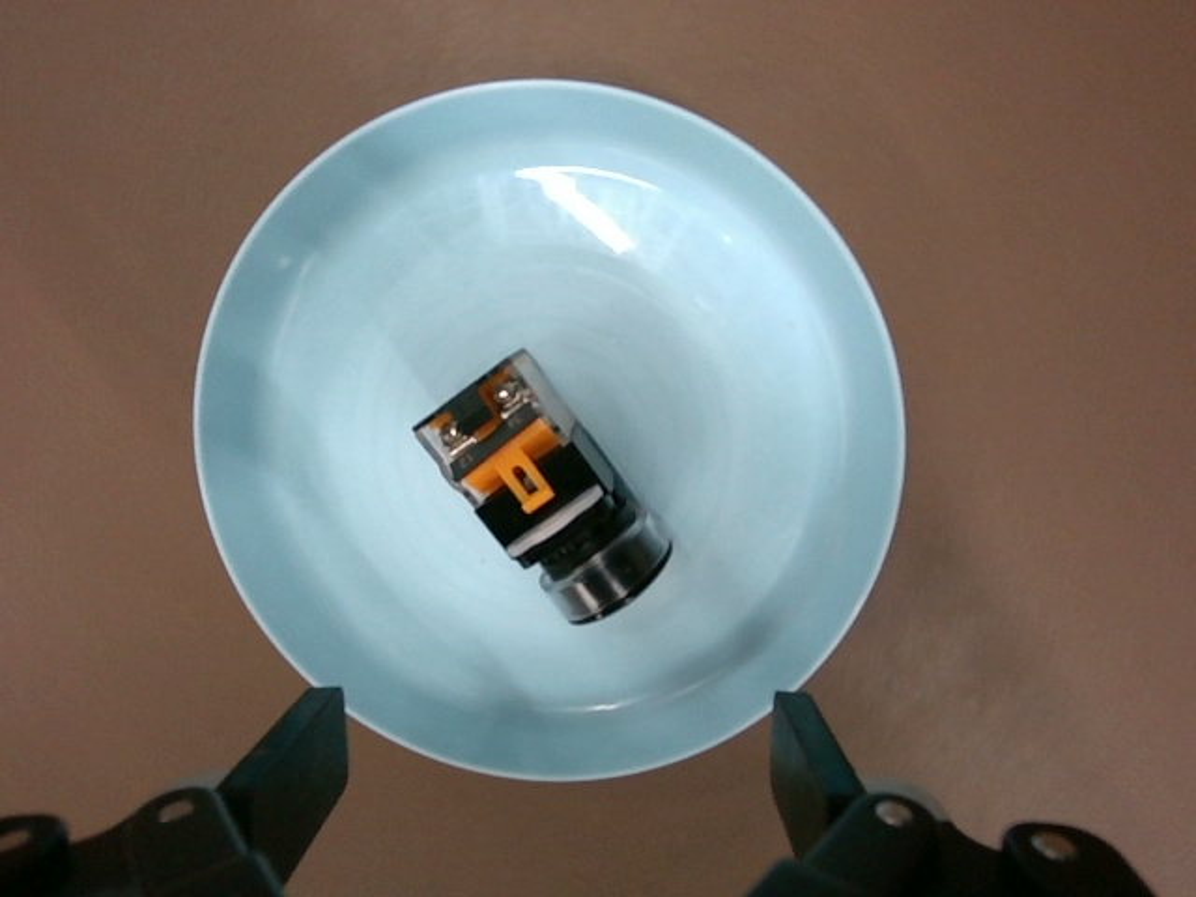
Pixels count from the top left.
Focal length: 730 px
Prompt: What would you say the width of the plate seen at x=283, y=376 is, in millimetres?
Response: 185 mm

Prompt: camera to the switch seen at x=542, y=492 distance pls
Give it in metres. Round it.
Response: 0.17 m

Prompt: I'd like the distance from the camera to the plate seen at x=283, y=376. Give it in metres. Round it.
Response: 0.20 m

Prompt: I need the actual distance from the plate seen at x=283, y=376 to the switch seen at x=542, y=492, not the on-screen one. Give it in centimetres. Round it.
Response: 8 cm

